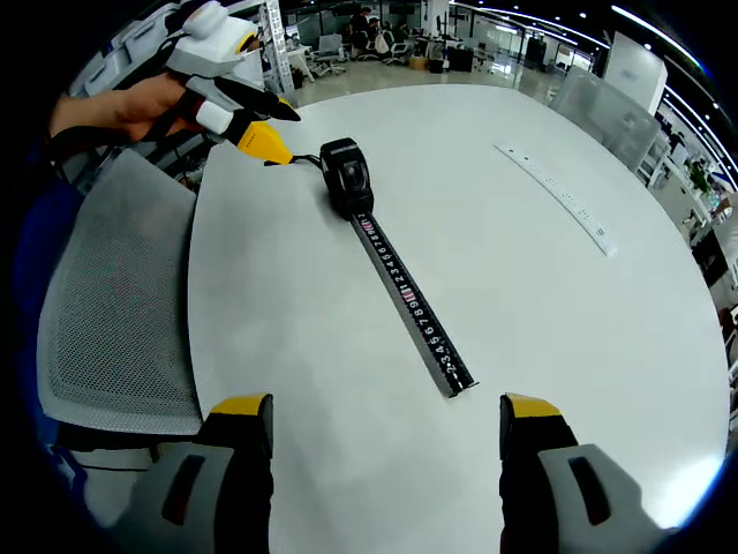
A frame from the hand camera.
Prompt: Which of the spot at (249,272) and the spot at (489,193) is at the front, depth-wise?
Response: The spot at (249,272)

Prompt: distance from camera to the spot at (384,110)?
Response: About 18.8 in

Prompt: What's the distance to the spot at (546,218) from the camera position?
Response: About 11.6 in

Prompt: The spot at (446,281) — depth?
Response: About 9.9 in

